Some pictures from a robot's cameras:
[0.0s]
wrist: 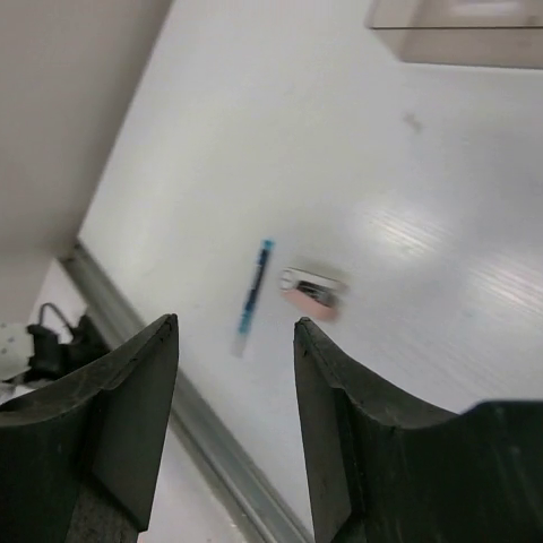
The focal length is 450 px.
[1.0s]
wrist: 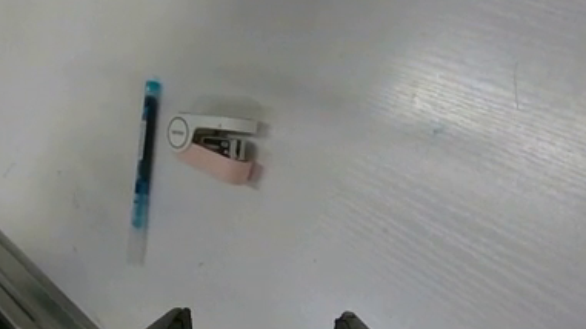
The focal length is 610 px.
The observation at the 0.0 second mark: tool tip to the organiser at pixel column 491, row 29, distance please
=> 15 inches from the fingertips.
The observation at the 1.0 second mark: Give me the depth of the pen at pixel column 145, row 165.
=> 18 inches, roughly.
